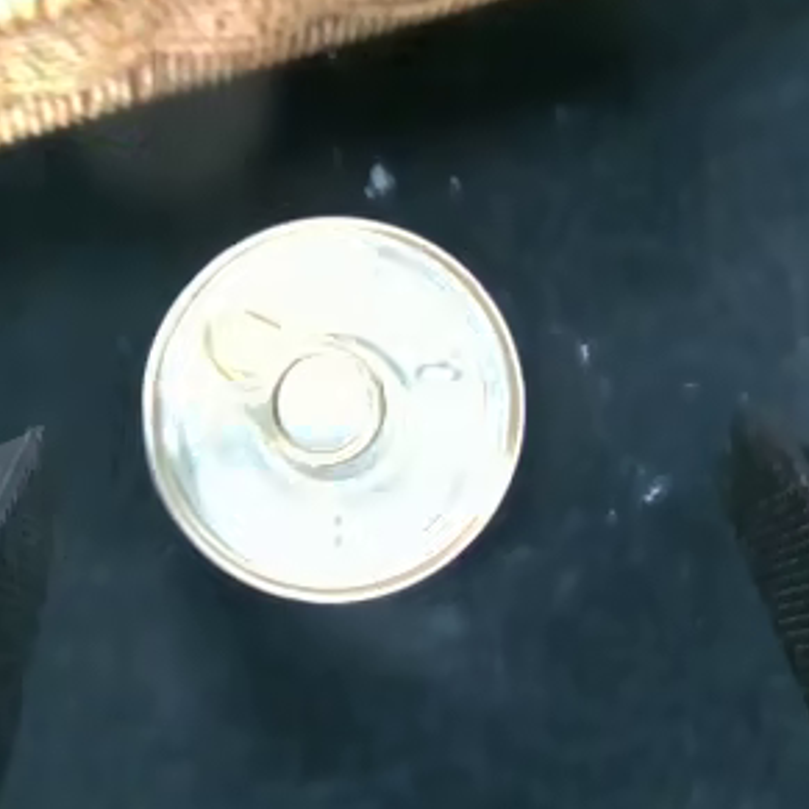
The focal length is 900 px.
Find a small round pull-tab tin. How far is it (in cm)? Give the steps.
Position in the image: (329, 382)
Endpoints: (334, 218), (334, 601)
Span in the image = 601 - 218 = 383 px
Real span ≈ 6.5 cm
Distance from the camera = focal length * real span / span in the image = 900 * 6.5 / 383 = 15.3 cm
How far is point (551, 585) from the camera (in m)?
0.201
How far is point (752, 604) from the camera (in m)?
0.207
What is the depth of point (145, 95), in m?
0.175
